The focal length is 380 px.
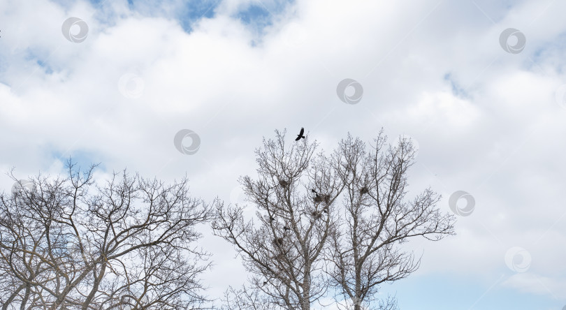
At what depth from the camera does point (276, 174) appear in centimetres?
1505

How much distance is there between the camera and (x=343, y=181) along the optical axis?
50.2 ft

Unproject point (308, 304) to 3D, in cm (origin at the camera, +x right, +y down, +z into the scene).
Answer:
(81, 475, 1202)

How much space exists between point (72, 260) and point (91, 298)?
197 cm

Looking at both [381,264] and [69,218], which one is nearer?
[381,264]

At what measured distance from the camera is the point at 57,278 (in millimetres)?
14070

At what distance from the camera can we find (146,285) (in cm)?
1416

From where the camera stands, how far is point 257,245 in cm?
1330

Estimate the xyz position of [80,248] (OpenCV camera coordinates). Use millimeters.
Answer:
(-7551, 3482, 14086)

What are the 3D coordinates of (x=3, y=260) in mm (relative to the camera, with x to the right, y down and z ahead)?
(-10195, 3866, 13781)

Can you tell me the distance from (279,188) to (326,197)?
1.89 metres

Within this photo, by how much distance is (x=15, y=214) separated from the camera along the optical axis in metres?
15.0

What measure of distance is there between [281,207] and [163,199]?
559 centimetres

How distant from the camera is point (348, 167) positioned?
15.6 meters

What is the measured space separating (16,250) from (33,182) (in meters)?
3.33

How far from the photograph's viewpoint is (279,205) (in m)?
14.5

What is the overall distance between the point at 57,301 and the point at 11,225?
3.94m

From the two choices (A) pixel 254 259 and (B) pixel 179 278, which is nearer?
(A) pixel 254 259

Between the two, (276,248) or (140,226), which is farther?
(140,226)

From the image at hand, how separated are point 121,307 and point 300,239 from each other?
21.9 ft

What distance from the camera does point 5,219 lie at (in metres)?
15.0
